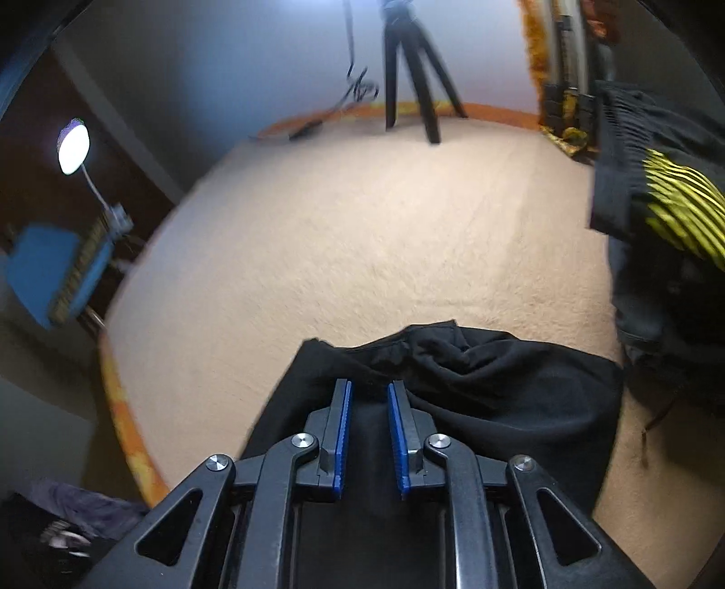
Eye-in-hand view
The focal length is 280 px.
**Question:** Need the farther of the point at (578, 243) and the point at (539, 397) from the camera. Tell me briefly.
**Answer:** The point at (578, 243), I'd say.

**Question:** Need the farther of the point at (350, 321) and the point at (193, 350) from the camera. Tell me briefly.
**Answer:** The point at (193, 350), I'd say.

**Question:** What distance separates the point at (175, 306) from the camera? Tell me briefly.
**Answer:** Somewhere near 29.7 centimetres.

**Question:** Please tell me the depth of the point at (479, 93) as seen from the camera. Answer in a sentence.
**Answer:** It's about 27.1 centimetres away.

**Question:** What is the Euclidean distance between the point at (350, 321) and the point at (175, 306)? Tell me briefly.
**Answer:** About 24.2 centimetres.

